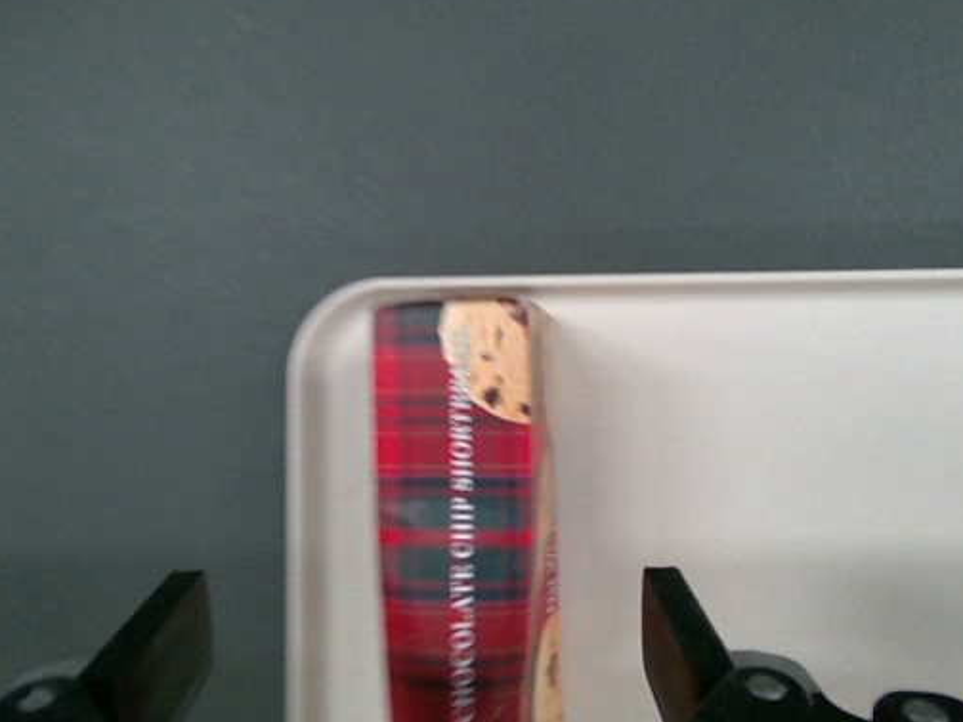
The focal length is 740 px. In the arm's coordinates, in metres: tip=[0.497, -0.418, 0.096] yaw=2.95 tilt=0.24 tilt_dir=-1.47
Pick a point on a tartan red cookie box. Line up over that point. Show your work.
Tartan red cookie box: at (461, 535)
Going straight down, the gripper lands at: (420, 571)
Error right in the picture ≈ 0.009 m
Error up in the picture ≈ 0.009 m
Picture right, in the arm's axes = (cos(yaw), sin(yaw)) = (cos(2.95), sin(2.95)) = (-0.982, 0.190)
Picture up, in the arm's axes = (-sin(yaw), cos(yaw)) = (-0.190, -0.982)
Move = error right · picture right + error up · picture up = 0.009 · (-0.982, 0.190) + 0.009 · (-0.190, -0.982) = (-0.011, -0.007) m
New position = tip + move = (0.497, -0.418) + (-0.011, -0.007) = (0.486, -0.425) m
Distance to move = √((-0.011)² + (-0.007)²) = 0.013 m
Lined up already (within 0.02 m)? 0.013 < 0.02, so yes
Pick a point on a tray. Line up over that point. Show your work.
Tray: at (814, 497)
Going straight down, the gripper lands at: (420, 571)
Error right in the picture ≈ 0.120 m
Error up in the picture ≈ 0.003 m
Picture right, in the arm's axes = (cos(yaw), sin(yaw)) = (cos(2.95), sin(2.95)) = (-0.982, 0.190)
Picture up, in the arm's axes = (-sin(yaw), cos(yaw)) = (-0.190, -0.982)
Move = error right · picture right + error up · picture up = 0.120 · (-0.982, 0.190) + 0.003 · (-0.190, -0.982) = (-0.118, 0.020) m
New position = tip + move = (0.497, -0.418) + (-0.118, 0.020) = (0.379, -0.398) m
Distance to move = √((-0.118)² + 0.020²) = 0.120 m
Lined up already (within 0.02 m)? 0.120 ≥ 0.02, so no
